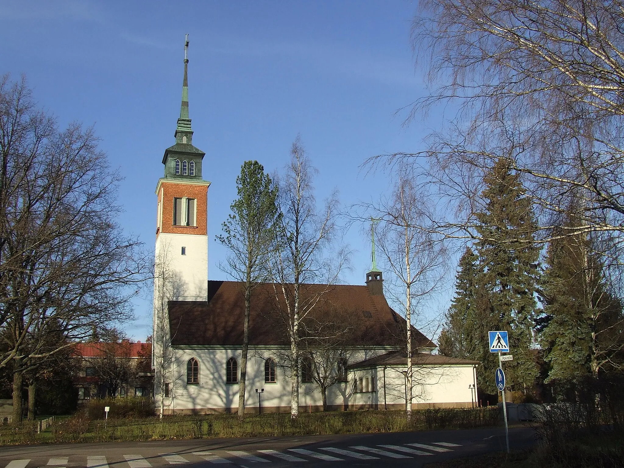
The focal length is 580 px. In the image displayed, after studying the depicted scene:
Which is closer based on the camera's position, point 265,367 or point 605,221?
point 605,221

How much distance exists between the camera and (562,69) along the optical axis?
24.8ft

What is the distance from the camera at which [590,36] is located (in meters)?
7.35

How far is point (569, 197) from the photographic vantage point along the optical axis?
792 centimetres

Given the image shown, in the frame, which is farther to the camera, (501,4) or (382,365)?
(382,365)

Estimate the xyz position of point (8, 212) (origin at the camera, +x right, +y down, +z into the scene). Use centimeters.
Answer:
(-968, -69, 1853)

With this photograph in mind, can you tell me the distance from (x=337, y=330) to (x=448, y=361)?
8.10 m

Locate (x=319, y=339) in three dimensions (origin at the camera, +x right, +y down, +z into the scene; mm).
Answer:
(468, 6341, 35031)

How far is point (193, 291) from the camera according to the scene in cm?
4625

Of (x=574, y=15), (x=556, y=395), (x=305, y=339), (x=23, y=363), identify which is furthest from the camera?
(x=305, y=339)

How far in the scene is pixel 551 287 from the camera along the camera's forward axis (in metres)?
11.4

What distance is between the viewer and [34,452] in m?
18.4

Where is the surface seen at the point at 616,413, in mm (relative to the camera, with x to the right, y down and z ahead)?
(6280, 3691, 11992)

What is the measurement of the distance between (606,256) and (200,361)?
38.7 metres

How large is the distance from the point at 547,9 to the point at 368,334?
4171 centimetres

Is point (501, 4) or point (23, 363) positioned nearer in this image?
point (501, 4)

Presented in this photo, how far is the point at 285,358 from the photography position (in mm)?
42812

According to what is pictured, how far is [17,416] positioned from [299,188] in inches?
723

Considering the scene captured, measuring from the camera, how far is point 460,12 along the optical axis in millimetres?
7859

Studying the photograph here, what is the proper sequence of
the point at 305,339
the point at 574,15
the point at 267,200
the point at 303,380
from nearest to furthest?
1. the point at 574,15
2. the point at 267,200
3. the point at 305,339
4. the point at 303,380

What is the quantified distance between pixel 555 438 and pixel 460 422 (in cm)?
1571

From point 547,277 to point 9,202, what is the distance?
1678cm

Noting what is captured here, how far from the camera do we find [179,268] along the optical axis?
4600 centimetres
